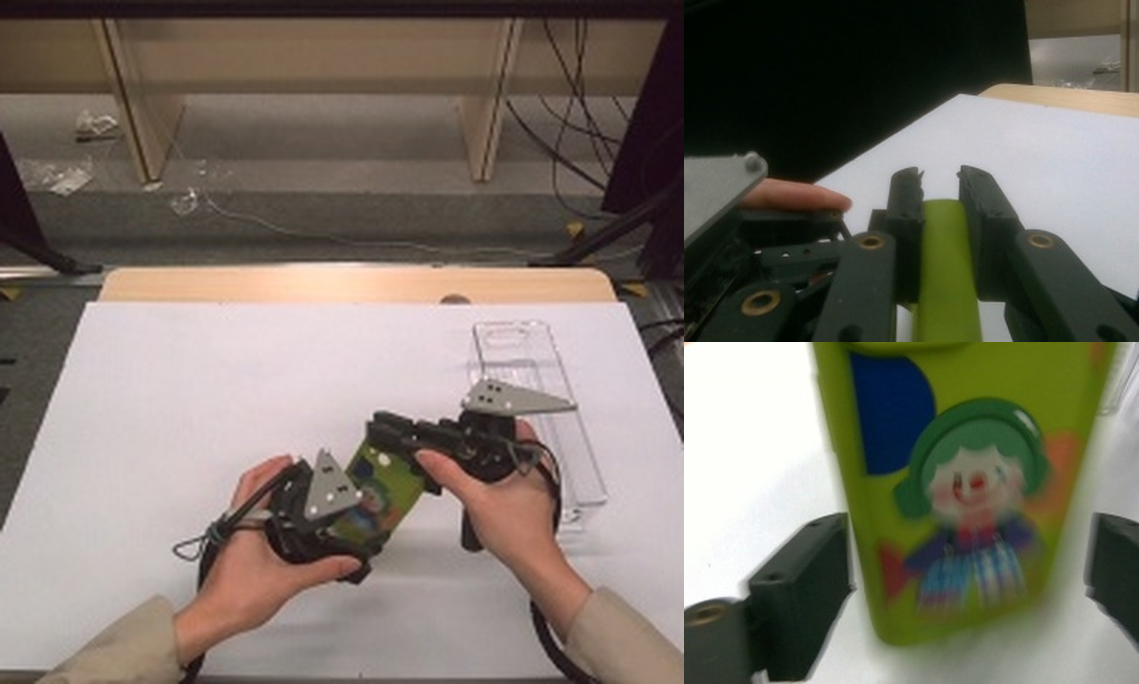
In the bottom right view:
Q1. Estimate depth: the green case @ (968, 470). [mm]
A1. 94 mm, roughly.

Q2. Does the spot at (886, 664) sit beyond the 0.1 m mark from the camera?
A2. yes

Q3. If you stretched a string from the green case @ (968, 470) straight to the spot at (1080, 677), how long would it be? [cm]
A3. Roughly 11.0 cm.

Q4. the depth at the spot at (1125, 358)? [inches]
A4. Estimated at 9.1 in.

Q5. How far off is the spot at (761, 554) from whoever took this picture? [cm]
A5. 19.8 cm or so.

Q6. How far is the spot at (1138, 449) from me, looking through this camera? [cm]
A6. About 19.5 cm.

